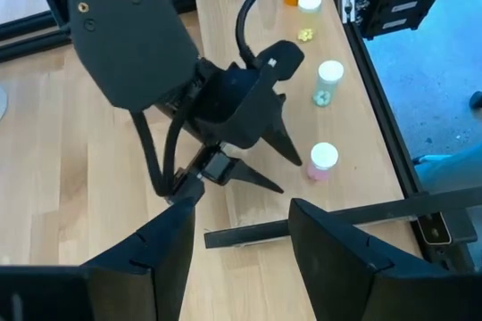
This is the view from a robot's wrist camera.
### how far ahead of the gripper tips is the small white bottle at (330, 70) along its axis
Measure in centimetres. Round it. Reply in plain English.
For the fingertips to be even with the small white bottle at (330, 70), the arm must advance 23 cm.

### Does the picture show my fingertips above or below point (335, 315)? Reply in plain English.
The fingertips appear above point (335, 315) in the picture.

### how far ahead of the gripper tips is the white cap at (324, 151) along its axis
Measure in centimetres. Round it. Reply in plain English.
For the fingertips to be even with the white cap at (324, 151), the arm must advance 18 cm.

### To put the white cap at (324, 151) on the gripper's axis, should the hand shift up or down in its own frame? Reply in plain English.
For pointing at the white cap at (324, 151), the required vertical shift in gripper coordinates is down.

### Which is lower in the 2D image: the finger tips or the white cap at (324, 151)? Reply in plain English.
The finger tips are lower in the 2D image.

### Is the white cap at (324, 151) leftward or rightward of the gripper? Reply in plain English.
The lateral correction needed for the white cap at (324, 151) is to the right.

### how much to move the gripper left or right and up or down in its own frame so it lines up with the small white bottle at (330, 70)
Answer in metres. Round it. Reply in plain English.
The sideways and vertical offset from the gripper's axis to the small white bottle at (330, 70) is 0.11 m to the right and 0.04 m up.

